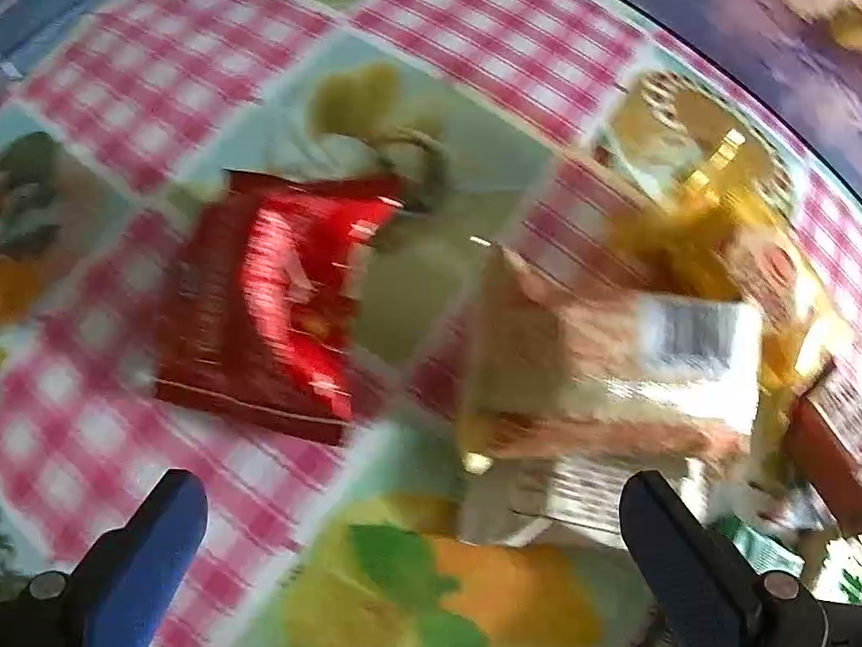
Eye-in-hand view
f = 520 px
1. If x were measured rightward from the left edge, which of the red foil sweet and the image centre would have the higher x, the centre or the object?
The centre
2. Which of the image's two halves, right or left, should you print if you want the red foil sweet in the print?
Left
